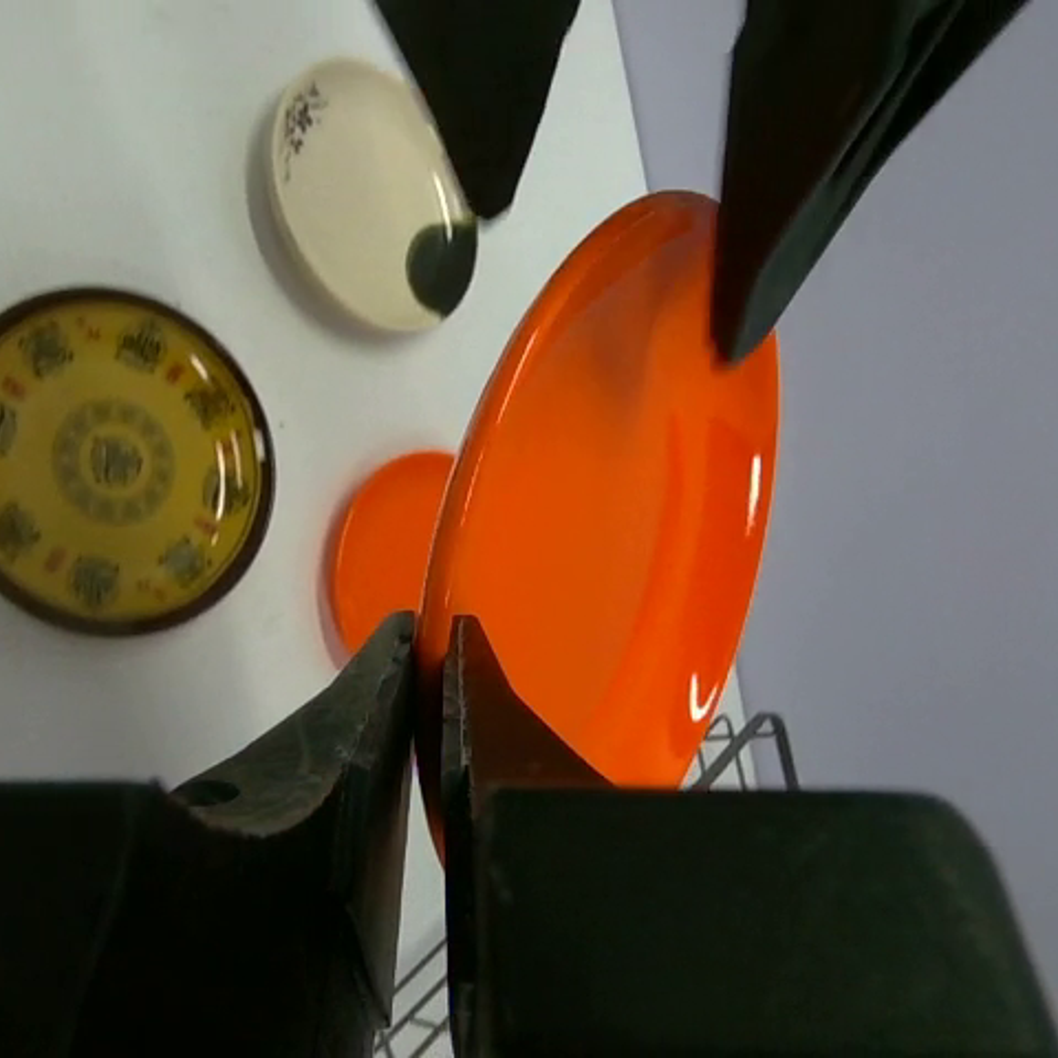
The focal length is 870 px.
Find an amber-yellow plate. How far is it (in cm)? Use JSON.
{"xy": [104, 457], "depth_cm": 37.7}
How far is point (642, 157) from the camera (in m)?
0.724
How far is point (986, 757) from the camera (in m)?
0.672
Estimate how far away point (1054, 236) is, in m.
0.558
